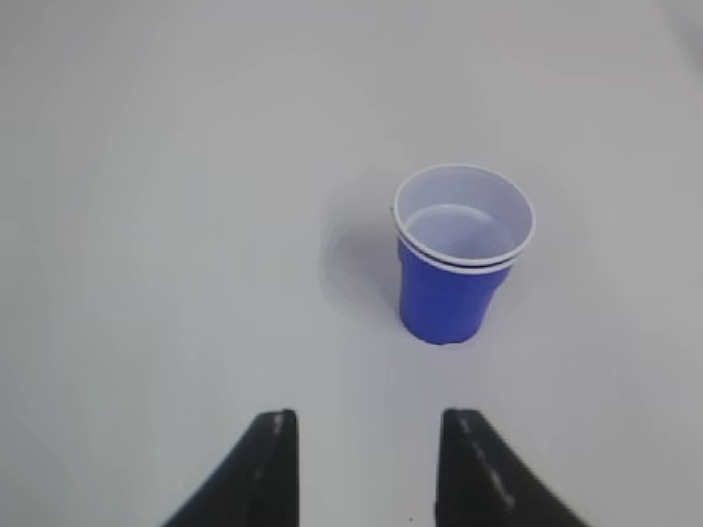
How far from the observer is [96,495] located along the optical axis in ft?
1.22

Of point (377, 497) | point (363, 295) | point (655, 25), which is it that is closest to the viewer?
point (377, 497)

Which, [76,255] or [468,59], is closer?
[76,255]

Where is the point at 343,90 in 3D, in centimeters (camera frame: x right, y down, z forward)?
(-0.6, -13.6, 58.9)

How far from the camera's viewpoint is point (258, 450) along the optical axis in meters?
0.10

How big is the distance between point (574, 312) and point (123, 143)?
1.086ft

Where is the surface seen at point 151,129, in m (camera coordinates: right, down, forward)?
(-0.146, -0.098, 0.548)

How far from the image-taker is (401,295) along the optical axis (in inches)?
17.12

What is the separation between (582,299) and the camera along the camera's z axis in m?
0.47

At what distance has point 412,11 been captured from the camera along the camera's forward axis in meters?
0.67

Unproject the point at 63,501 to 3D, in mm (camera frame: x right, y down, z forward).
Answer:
(-141, 117, 369)

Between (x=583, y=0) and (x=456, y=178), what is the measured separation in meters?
0.37

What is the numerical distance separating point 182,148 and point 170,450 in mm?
235

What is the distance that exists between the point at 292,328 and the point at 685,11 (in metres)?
0.50

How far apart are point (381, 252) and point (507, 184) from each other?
110mm

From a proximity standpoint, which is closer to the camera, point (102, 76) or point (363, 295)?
point (363, 295)

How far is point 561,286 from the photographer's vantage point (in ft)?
1.55

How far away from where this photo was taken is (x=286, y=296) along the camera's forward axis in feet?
1.50

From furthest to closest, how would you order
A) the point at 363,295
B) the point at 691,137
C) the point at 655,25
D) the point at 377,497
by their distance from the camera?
the point at 655,25 > the point at 691,137 > the point at 363,295 > the point at 377,497

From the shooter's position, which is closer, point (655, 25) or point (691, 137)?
point (691, 137)

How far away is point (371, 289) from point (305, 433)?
106 mm

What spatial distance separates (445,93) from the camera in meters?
0.59

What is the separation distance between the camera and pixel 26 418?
0.40 meters
